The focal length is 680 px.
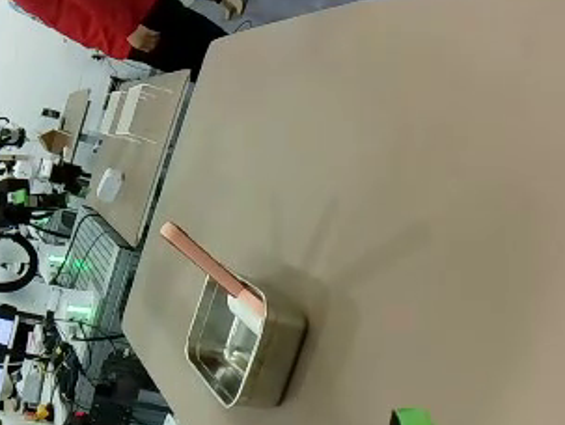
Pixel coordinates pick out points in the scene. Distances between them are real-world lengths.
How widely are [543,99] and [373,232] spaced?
21.7 centimetres

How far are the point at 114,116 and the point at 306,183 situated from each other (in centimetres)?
195.4

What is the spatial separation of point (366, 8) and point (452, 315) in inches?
16.28

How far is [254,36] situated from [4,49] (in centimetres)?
433.7

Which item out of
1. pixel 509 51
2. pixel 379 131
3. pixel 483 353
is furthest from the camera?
pixel 379 131

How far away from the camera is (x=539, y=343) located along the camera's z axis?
1.413 ft

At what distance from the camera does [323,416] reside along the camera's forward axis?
0.62m

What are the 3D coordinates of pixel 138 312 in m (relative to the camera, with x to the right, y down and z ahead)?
(-0.261, 0.182, 1.205)

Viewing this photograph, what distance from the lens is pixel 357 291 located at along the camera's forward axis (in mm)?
635

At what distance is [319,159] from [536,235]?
1.146 feet

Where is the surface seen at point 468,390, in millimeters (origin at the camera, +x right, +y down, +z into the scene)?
(139, 129, 473)

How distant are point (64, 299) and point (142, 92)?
777 millimetres

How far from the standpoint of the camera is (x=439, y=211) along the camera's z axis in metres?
0.56

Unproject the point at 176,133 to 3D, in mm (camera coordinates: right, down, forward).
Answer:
(-317, -241, 2009)

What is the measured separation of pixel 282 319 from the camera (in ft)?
2.19

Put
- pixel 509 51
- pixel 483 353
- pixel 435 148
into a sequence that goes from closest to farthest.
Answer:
pixel 483 353 → pixel 509 51 → pixel 435 148

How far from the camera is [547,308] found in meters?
0.43

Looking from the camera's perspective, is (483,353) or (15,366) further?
(15,366)

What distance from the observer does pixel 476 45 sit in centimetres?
57.8

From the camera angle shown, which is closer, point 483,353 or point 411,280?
point 483,353

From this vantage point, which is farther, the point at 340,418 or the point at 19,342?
the point at 19,342

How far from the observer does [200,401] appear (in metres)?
0.86

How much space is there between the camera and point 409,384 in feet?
1.75
